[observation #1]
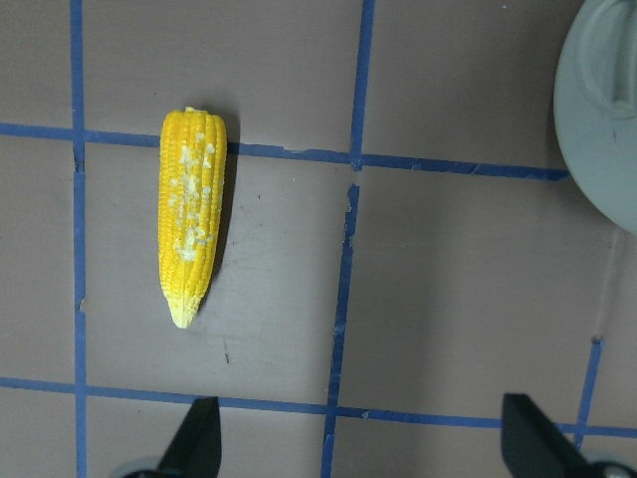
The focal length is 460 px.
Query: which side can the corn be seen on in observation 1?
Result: left
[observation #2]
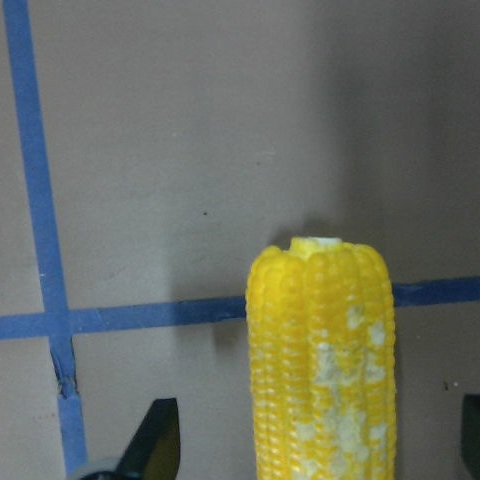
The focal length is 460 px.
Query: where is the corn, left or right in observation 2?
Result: right
